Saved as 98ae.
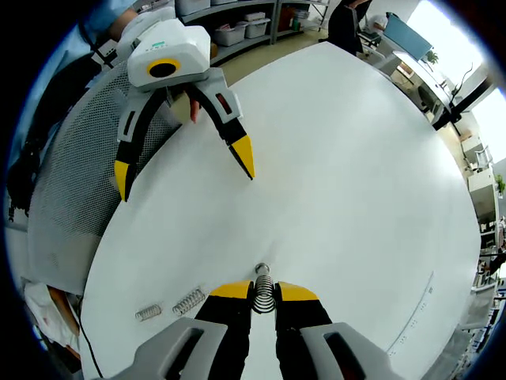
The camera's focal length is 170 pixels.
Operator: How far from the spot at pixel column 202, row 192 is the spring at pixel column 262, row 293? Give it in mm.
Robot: about 156 millimeters
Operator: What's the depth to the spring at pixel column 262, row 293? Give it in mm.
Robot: about 96 millimeters
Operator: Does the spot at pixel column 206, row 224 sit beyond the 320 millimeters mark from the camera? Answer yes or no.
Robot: no
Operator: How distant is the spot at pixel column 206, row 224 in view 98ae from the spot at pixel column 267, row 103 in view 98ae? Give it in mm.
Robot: about 213 millimeters
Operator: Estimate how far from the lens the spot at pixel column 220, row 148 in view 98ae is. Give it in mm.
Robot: about 225 millimeters
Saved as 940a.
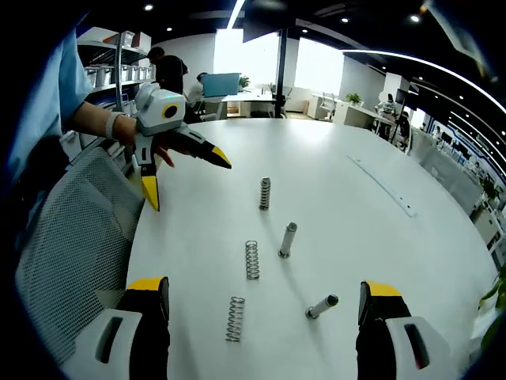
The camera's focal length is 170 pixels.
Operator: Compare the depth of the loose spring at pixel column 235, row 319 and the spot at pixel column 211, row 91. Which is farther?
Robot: the spot at pixel column 211, row 91
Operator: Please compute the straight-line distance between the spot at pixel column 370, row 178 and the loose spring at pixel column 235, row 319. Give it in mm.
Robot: about 459 millimeters
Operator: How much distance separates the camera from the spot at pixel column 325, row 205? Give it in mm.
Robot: about 299 millimeters
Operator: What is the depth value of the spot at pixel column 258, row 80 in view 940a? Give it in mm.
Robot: about 3458 millimeters
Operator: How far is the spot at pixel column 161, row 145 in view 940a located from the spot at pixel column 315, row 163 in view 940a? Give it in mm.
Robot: about 371 millimeters
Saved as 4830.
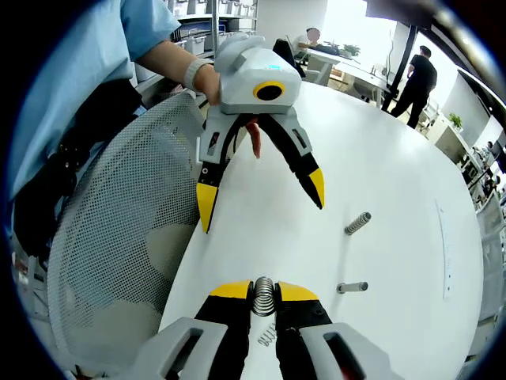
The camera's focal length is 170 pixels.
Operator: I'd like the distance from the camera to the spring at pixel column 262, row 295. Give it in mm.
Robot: about 97 millimeters
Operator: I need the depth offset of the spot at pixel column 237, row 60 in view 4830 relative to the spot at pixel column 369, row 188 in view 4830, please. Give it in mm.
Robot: about -187 millimeters
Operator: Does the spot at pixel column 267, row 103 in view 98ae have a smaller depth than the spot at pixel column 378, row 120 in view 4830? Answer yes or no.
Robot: yes
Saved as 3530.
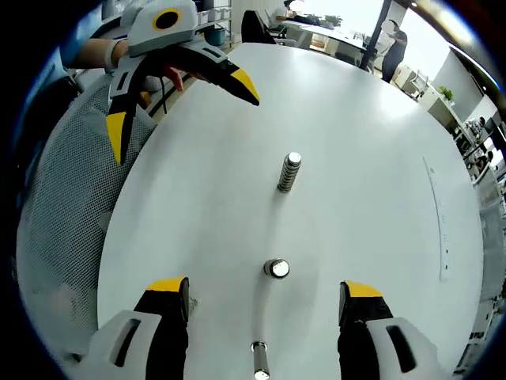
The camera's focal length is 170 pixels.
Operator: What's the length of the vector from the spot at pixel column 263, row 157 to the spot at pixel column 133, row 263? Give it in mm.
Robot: about 214 millimeters
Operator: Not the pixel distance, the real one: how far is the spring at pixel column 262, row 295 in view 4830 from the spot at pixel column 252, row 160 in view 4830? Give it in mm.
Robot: about 251 millimeters
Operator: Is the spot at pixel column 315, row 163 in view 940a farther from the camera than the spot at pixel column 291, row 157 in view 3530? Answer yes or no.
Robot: yes
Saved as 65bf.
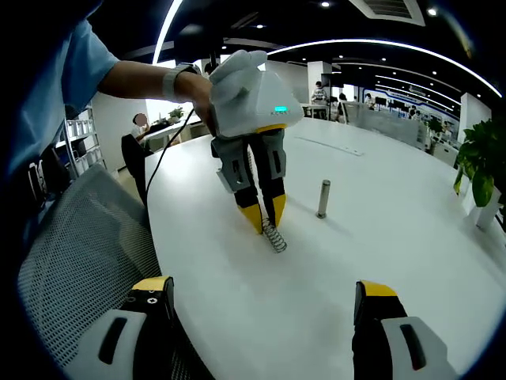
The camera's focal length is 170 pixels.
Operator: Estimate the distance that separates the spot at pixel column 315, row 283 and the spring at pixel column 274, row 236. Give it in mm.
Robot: about 77 millimeters
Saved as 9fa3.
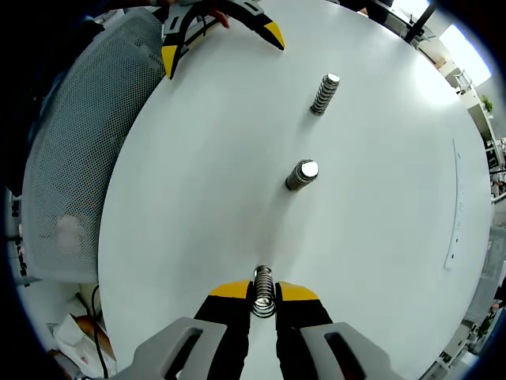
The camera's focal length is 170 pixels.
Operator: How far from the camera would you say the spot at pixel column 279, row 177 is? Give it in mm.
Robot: about 155 millimeters
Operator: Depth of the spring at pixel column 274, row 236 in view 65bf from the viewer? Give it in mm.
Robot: about 205 millimeters
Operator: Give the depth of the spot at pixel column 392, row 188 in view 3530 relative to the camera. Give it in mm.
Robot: about 211 millimeters
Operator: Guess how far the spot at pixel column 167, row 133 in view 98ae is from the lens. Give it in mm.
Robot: about 239 millimeters
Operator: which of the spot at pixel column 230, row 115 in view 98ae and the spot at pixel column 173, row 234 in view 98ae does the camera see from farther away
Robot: the spot at pixel column 173, row 234 in view 98ae
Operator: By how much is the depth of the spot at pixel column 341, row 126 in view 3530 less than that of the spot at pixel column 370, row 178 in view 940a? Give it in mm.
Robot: 142 millimeters
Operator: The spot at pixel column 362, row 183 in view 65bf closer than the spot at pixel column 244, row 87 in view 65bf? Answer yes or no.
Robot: no
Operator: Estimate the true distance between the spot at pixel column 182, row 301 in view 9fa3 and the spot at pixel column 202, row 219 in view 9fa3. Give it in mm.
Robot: about 98 millimeters
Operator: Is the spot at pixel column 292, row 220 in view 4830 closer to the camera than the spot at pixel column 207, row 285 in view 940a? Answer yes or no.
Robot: no
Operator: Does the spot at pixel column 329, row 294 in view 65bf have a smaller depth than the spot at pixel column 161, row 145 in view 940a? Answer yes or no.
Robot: yes
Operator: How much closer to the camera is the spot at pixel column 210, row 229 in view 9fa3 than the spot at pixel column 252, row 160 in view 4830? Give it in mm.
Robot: 154 millimeters
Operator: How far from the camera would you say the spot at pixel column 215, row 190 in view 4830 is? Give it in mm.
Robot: about 157 millimeters
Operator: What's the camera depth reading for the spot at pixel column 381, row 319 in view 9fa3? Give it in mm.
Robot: about 143 millimeters
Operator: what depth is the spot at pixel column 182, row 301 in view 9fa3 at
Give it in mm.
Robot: about 148 millimeters
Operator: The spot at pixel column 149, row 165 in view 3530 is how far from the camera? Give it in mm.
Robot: about 201 millimeters
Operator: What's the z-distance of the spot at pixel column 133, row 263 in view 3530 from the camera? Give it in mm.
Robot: about 150 millimeters
